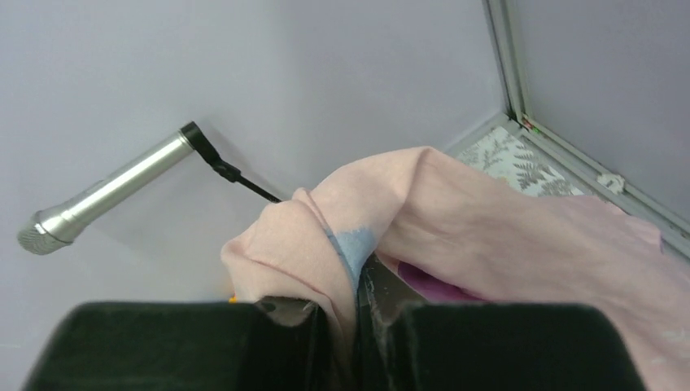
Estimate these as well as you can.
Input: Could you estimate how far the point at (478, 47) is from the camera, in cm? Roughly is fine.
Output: 55 cm.
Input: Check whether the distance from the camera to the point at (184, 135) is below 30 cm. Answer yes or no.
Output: No.
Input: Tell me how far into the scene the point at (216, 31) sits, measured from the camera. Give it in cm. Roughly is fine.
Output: 40 cm.
